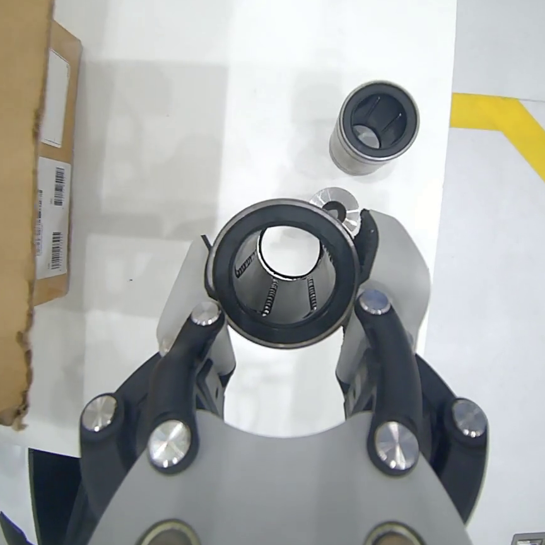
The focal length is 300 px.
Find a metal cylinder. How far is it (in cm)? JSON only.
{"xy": [378, 120], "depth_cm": 23.0}
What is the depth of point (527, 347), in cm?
80.5
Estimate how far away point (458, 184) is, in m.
0.803
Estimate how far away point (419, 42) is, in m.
0.246
